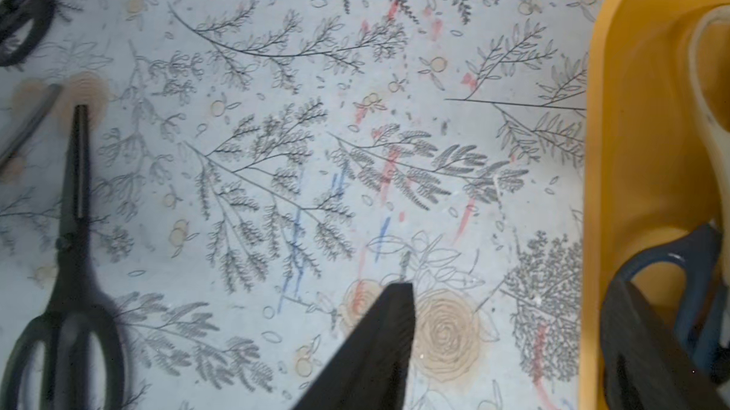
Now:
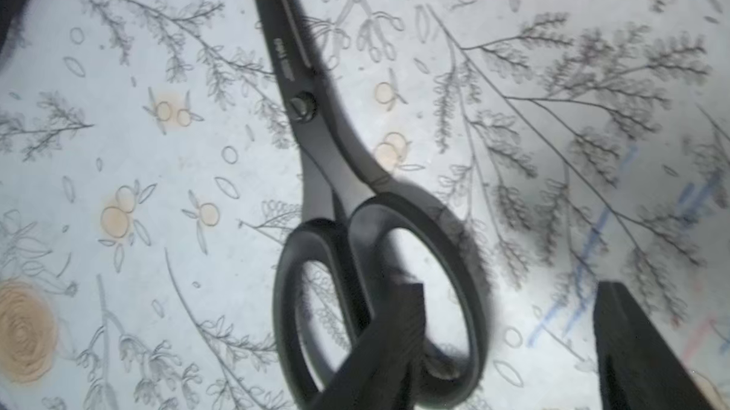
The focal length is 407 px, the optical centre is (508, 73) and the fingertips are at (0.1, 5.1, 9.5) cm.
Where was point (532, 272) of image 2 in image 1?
[270, 266]
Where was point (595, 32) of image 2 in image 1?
[269, 117]
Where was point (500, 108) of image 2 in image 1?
[232, 179]
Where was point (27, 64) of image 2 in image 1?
out of view
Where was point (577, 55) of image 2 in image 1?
[263, 132]
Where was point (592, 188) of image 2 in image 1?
[288, 200]
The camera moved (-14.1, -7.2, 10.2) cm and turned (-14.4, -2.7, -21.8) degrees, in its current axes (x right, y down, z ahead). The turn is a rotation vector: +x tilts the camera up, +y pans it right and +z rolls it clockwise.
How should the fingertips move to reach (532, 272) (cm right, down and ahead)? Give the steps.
In image 1: (270, 266)
Lens distortion: small
Without the rotation = (270, 266) rotated by (14.4, 2.7, 21.8) degrees = (275, 63)
Disparity in x = 275 - 532 = -257 px
Pixels from centre = 275 - 508 = -233 px
Depth = (focal length * move right - pixels from centre * move ahead) / disparity = (407 * (-14.1) - (-233) * 10.2) / (-257) = (-5738.7 - (-2376.6)) / (-257) = -3362.1 / (-257) = 13.1 cm
Right of the camera ≈ 0.8 cm
Down from the camera ≈ 6.0 cm
Offset = (right, down, depth) - fingertips = (0.8, 6.0, 13.1) - (0.1, 5.1, 9.5) = (0.7, 0.9, 3.6) cm
Would closing now pinch that exact spot? no
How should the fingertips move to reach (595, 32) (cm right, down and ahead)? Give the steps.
In image 1: (269, 117)
Lens distortion: small
Without the rotation = (269, 117) rotated by (14.4, 2.7, 21.8) degrees = (307, -73)
Disparity in x = 307 - 595 = -288 px
Pixels from centre = 307 - 508 = -201 px
Depth = (focal length * move right - pixels from centre * move ahead) / disparity = (407 * (-14.1) - (-201) * 10.2) / (-288) = (-5738.7 - (-2050.2)) / (-288) = -3688.5 / (-288) = 12.8 cm
Right of the camera = (x - centre x) * depth / focal length = (595 - 508) * 12.8 / 407 = 2.7 cm
Down from the camera = (y - centre y) * depth / focal length = (32 - 73) * 12.8 / 407 = -1.3 cm
Offset = (right, down, depth) - fingertips = (2.7, -1.3, 12.8) - (0.1, 5.1, 9.5) = (2.6, -6.4, 3.3) cm
Would closing now pinch that exact spot? no
